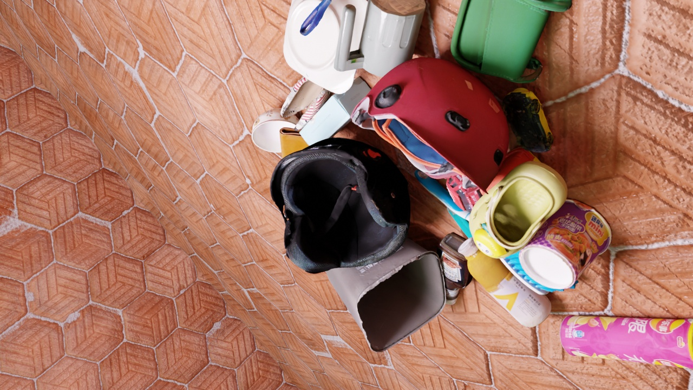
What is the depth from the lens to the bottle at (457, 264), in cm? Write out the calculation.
Edge pixels: (446, 235), (456, 301)
True size across the view ~ 13.8 cm
Size in pixels = sqrt((456 - 446)**2 + (301 - 235)**2) = 67 px
Focal length ~ 500 px
Depth = focal length * true size / size in pixels = 500 * 13.8 / 67 = 103.0 cm
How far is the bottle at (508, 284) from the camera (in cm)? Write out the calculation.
Edge pixels: (463, 243), (543, 320)
True size across the view ~ 20.1 cm
Size in pixels = sqrt((543 - 463)**2 + (320 - 243)**2) = 111 px
Depth = focal length * true size / size in pixels = 500 * 20.1 / 111 = 90.5 cm
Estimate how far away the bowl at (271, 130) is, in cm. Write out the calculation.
Edge pixels: (280, 109), (258, 147)
True size across the view ~ 9.8 cm
Size in pixels = sqrt((280 - 258)**2 + (147 - 109)**2) = 44 px
Depth = focal length * true size / size in pixels = 500 * 9.8 / 44 = 111.4 cm
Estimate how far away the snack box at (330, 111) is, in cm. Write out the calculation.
Edge pixels: (364, 81), (308, 144)
True size across the view ~ 16.0 cm
Size in pixels = sqrt((364 - 308)**2 + (144 - 81)**2) = 84 px
Depth = focal length * true size / size in pixels = 500 * 16.0 / 84 = 95.2 cm
